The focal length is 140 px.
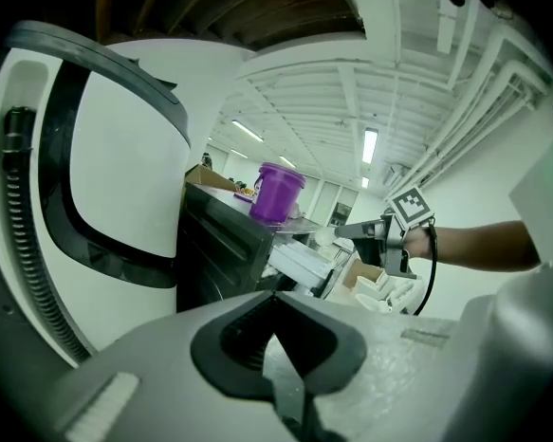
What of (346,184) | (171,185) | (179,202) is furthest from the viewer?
(346,184)

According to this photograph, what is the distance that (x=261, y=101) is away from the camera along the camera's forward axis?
229.3 cm

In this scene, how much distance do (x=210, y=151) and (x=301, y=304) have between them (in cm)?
542.1

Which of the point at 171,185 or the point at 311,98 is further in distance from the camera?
the point at 311,98

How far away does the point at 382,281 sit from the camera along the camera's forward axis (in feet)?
6.77

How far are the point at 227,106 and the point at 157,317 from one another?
4156 mm

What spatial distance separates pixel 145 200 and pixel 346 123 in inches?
99.85

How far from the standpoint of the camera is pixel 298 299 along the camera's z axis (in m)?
0.09

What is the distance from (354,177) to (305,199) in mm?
1865

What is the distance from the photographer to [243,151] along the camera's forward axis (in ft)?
15.18

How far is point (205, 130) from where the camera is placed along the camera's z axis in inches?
53.47

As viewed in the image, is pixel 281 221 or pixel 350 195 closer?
pixel 281 221

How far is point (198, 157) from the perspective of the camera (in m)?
1.47

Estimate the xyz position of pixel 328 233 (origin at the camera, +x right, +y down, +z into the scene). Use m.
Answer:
(0.121, 0.030, 0.322)

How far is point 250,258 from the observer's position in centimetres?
35.2

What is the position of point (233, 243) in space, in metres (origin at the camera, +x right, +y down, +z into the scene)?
(-0.119, 0.062, 0.387)

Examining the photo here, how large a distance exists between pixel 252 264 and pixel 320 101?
8.679 ft

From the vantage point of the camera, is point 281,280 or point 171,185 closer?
point 171,185

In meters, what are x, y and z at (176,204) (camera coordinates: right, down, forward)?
(-0.229, -0.038, 0.288)

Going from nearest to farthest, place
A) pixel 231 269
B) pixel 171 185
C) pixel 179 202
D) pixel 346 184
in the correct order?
1. pixel 171 185
2. pixel 179 202
3. pixel 231 269
4. pixel 346 184

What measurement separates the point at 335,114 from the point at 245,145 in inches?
129.22

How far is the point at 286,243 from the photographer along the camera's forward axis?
16.40 inches

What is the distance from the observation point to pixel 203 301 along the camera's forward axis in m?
0.47
